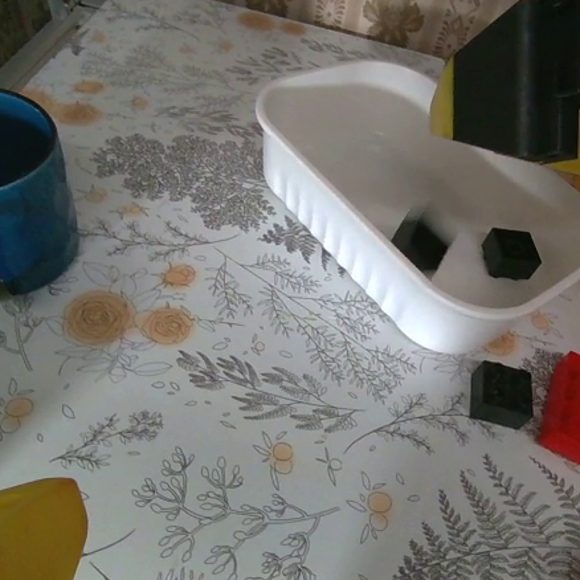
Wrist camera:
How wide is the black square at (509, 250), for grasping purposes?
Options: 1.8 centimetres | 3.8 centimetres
3.8 centimetres

